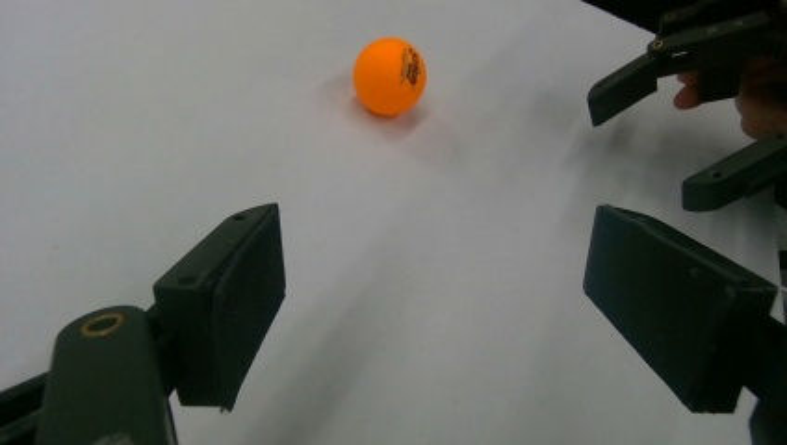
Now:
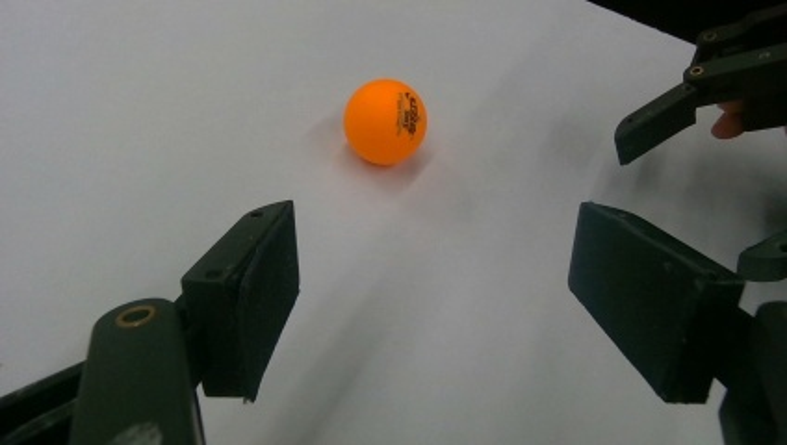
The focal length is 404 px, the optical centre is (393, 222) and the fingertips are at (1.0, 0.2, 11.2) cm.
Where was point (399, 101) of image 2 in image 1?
[403, 54]
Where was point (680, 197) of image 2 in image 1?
[647, 161]
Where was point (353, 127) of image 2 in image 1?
[361, 80]
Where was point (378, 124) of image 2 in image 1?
[384, 76]
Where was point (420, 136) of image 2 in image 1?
[420, 88]
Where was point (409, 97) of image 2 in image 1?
[411, 52]
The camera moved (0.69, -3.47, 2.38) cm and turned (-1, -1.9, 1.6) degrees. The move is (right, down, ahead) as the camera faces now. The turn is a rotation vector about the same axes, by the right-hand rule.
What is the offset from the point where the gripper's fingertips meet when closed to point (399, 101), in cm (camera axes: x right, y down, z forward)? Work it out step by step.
Match in image 1: (403, 54)
Lens distortion: small
With the camera's turn undone = (403, 54) rotated by (1, 1.9, -1.6) degrees = (412, 45)
Parallax in y = 45 - 101 = -56 px
Pixels from centre = 45 - 222 = -177 px
Depth = (focal length · move down - pixels from centre · move ahead) / parallax = (404 · (-3.47) - (-177) · 2.38) / (-56) = (-1401.88 - (-421.26)) / (-56) = -980.62 / (-56) = 17.5 cm
Right of the camera = (x - centre x) · depth / focal length = (399 - 393) · 17.5 / 404 = 0.3 cm
Down from the camera = (y - centre y) · depth / focal length = (101 - 222) · 17.5 / 404 = -5.2 cm
From the fingertips = (right, down, depth) - fingertips = (0.3, -5.2, 17.5) - (1.0, 0.2, 11.2) = (-0.7, -5.4, 6.3) cm
Would the fingertips close on that exact spot? no
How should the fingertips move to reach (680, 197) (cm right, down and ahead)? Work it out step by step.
Match in image 1: (647, 161)
Lens distortion: small
With the camera's turn undone = (647, 161) rotated by (1, 1.9, -1.6) degrees = (665, 145)
Parallax in y = 145 - 197 = -52 px
Pixels from centre = 145 - 222 = -77 px
Depth = (focal length · move down - pixels from centre · move ahead) / parallax = (404 · (-3.47) - (-77) · 2.38) / (-52) = (-1401.88 - (-183.26)) / (-52) = -1218.62 / (-52) = 23.4 cm
Right of the camera = (x - centre x) · depth / focal length = (680 - 393) · 23.4 / 404 = 16.6 cm
Down from the camera = (y - centre y) · depth / focal length = (197 - 222) · 23.4 / 404 = -1.4 cm
From the fingertips = (right, down, depth) - fingertips = (16.6, -1.4, 23.4) - (1.0, 0.2, 11.2) = (15.6, -1.6, 12.2) cm
Would the fingertips close on that exact spot? no
